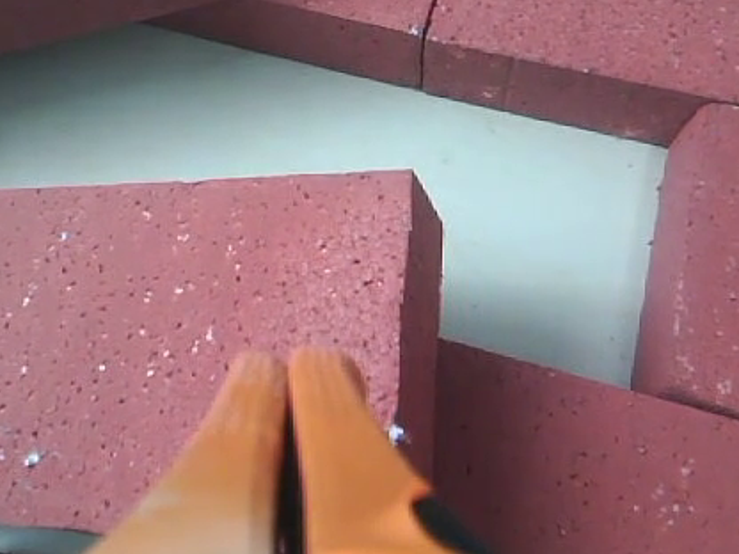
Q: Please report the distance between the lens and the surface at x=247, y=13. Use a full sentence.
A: From the viewpoint of this photo, the surface at x=247, y=13 is 387 mm away.
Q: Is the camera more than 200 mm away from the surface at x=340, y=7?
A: yes
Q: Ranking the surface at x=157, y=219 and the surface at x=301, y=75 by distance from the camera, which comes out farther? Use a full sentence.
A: Measured from the camera, the farther of the surface at x=157, y=219 and the surface at x=301, y=75 is the surface at x=301, y=75.
